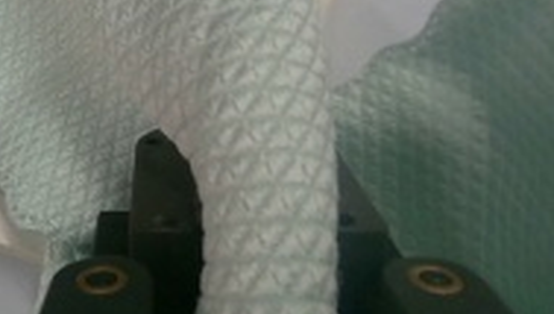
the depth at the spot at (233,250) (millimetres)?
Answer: 72 millimetres from the camera.
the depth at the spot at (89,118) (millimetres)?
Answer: 100 millimetres from the camera.
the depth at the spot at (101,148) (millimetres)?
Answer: 98 millimetres from the camera.
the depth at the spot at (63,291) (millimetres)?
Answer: 66 millimetres from the camera.
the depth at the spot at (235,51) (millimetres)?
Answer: 78 millimetres from the camera.
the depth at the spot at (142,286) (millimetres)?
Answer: 69 millimetres from the camera.
